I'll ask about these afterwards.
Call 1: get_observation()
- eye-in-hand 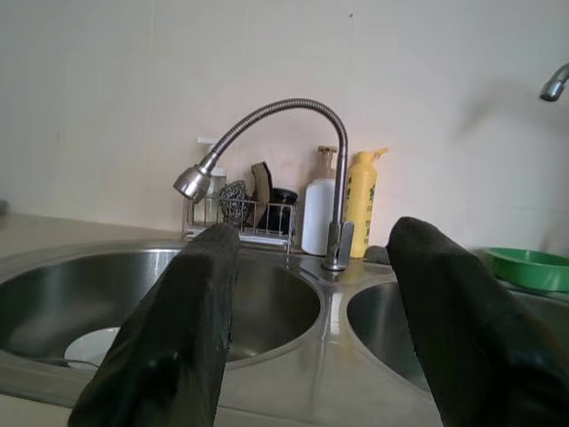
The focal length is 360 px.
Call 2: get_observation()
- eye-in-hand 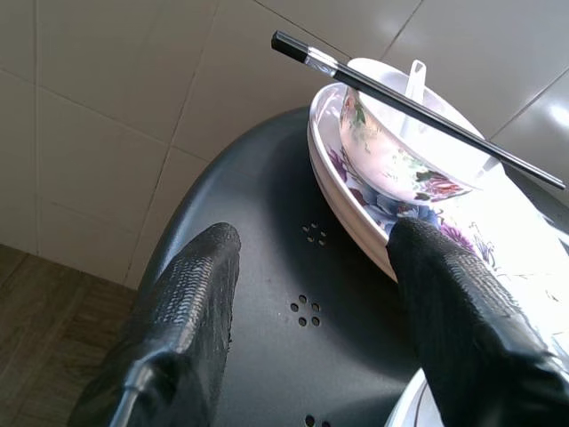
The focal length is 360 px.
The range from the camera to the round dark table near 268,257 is 18.1 cm.
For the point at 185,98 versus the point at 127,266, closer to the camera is the point at 185,98.
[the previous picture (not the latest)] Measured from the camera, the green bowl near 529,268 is 52.4 cm away.
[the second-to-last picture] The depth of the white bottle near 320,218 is 61.6 cm.
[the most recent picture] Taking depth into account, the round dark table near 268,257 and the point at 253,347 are 4.8 cm apart.
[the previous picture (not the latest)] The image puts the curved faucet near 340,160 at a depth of 54.6 cm.
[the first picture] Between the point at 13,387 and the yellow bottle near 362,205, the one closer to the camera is the point at 13,387.
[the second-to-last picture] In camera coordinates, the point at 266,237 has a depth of 62.5 cm.
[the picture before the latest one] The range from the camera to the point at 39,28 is 78.8 cm.
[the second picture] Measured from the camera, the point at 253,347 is 14.4 cm away.
